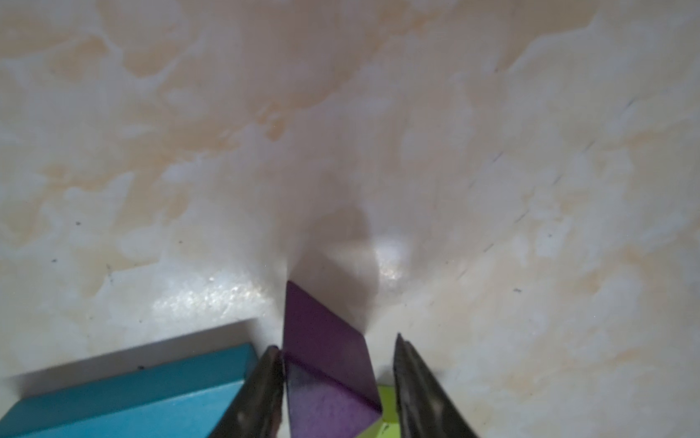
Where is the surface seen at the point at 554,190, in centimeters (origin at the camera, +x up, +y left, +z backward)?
(1.0, -7.5, -10.5)

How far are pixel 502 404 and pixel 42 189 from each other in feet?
0.68

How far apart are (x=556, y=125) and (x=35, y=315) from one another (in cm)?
18.8

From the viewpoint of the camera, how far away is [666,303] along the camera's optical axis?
5.50 inches

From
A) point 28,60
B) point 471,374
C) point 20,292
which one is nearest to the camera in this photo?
point 28,60

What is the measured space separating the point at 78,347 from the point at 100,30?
0.334ft

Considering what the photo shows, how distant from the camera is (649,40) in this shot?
0.09 m

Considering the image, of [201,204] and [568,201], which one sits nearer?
[201,204]

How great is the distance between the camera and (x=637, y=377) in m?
0.16

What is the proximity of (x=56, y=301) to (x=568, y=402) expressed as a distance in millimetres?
235

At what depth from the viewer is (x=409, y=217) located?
0.330ft

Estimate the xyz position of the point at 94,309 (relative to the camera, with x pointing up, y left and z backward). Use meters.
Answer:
(-0.029, 0.090, -0.096)

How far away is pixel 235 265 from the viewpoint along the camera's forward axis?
0.10 m

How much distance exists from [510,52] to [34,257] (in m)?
0.16

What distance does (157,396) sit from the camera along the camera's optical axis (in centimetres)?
9.9

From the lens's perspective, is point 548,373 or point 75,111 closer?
point 75,111

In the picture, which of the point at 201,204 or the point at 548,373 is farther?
the point at 548,373

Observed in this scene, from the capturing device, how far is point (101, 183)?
0.262 ft

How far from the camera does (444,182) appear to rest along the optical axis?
97mm

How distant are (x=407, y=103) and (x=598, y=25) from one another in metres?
0.06

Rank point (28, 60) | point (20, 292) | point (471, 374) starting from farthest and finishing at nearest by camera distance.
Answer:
point (471, 374) → point (20, 292) → point (28, 60)

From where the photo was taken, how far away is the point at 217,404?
0.10m

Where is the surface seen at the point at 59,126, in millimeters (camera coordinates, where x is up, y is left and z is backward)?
(24, 80, -73)
